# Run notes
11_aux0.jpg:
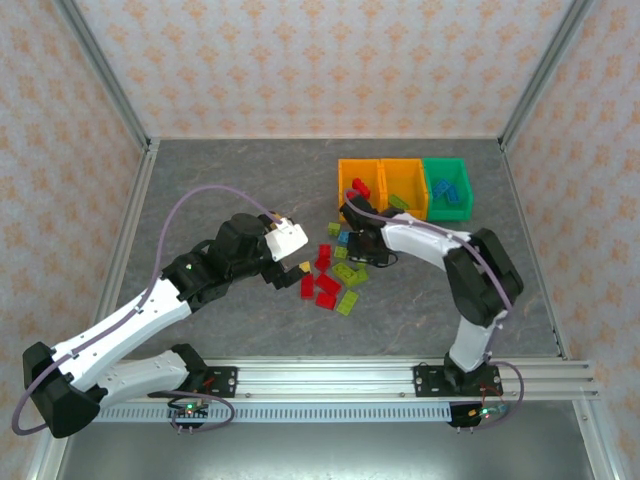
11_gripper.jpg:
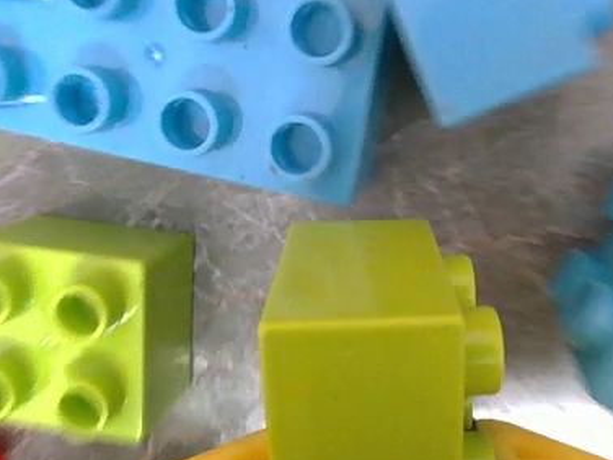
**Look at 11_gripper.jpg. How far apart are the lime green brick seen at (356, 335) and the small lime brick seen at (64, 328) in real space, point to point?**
Approximately 6 cm.

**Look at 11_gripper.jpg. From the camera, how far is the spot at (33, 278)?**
11 cm.

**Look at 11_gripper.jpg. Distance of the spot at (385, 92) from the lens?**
It's 10 cm away.

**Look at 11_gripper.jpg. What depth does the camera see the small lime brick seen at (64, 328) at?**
It's roughly 10 cm from the lens.

